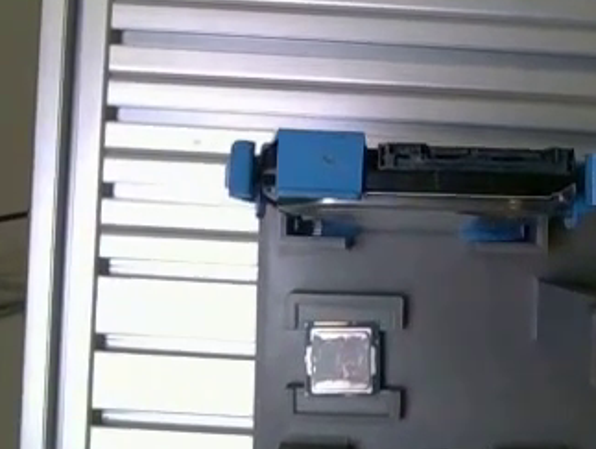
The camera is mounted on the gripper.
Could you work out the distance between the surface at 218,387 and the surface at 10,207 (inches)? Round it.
39 inches

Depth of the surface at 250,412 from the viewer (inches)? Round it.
15 inches

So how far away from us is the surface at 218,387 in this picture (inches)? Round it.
15 inches

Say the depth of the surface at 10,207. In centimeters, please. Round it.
127 centimeters

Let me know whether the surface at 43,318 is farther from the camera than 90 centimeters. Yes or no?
no

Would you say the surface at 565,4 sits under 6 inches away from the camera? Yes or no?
no

